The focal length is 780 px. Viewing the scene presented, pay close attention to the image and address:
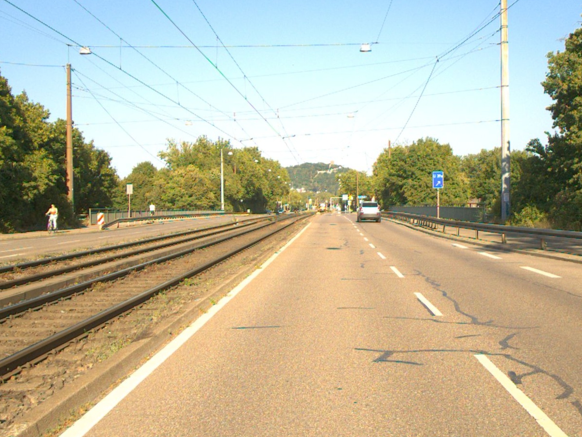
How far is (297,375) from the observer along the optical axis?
7.05m

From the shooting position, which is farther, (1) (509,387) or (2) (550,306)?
(2) (550,306)

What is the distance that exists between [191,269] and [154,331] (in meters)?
9.82

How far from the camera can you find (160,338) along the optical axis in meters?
8.55

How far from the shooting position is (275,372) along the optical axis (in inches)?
283

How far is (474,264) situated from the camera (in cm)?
2018

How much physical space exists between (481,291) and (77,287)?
7668mm

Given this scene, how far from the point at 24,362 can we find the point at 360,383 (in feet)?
10.4

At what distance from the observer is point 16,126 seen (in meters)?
52.6

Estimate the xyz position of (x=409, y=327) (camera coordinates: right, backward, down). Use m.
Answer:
(1.50, -9.81, 1.32)

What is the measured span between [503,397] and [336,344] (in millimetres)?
2675

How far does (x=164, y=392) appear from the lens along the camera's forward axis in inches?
257

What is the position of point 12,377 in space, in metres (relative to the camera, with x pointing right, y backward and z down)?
(-2.46, -7.16, 1.34)

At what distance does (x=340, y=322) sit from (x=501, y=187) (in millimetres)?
35853

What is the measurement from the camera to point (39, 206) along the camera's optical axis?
55.5 metres

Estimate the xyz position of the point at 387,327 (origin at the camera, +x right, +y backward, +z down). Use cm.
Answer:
(122, -989, 132)

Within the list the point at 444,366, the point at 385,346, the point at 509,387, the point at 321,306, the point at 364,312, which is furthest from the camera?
the point at 321,306

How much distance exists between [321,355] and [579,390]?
2666mm

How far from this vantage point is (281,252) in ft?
84.5

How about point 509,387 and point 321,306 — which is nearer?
point 509,387

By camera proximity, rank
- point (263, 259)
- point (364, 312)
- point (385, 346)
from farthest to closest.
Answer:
1. point (263, 259)
2. point (364, 312)
3. point (385, 346)

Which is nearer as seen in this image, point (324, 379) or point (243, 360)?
point (324, 379)

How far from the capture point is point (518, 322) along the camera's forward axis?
10.3 metres
